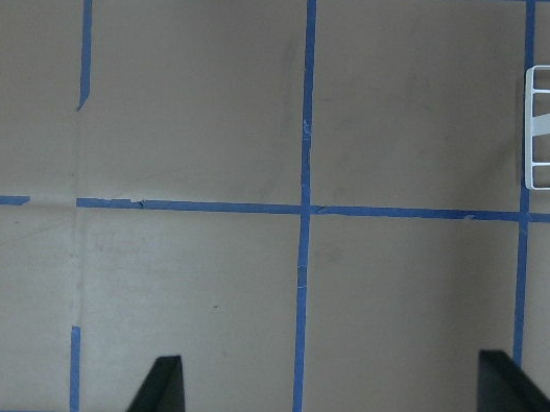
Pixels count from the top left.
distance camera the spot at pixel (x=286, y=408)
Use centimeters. Around 54.1 centimeters
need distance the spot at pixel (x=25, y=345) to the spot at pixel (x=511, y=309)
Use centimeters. Around 53.6 centimeters
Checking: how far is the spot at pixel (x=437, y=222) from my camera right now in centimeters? Around 52.4 centimeters
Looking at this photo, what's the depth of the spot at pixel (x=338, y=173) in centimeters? Around 52.5 centimeters
